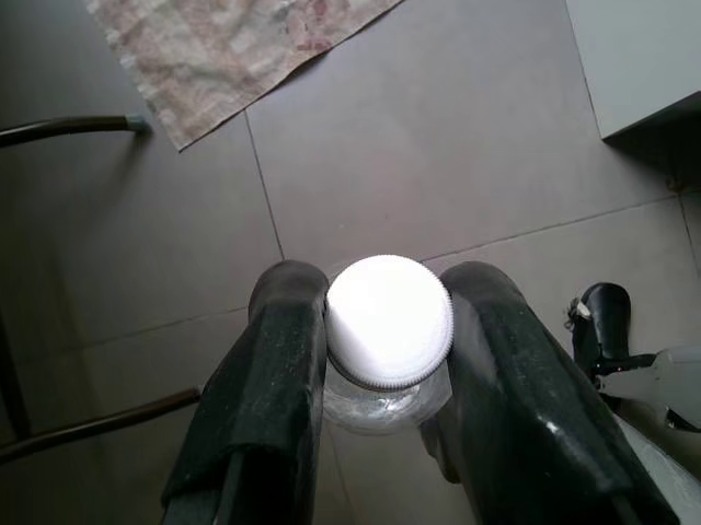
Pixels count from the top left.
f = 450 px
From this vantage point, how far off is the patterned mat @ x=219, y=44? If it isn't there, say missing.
~648 mm

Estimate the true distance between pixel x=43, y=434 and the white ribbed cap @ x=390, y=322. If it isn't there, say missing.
~699 mm

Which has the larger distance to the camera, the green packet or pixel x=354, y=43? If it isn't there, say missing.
missing

